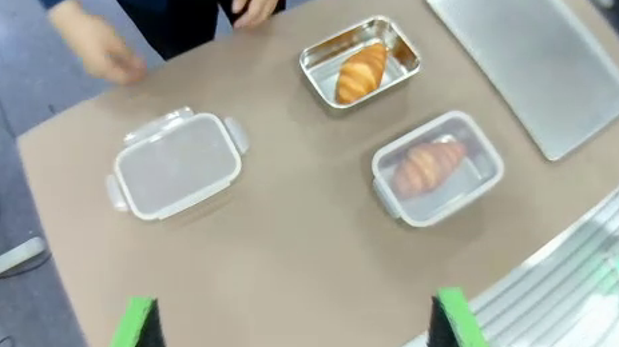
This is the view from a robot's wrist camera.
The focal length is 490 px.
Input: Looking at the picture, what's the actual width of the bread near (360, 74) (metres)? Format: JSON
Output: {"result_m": 0.07}
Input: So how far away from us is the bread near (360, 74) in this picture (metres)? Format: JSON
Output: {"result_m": 0.77}
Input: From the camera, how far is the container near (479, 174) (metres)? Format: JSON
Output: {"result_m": 0.75}
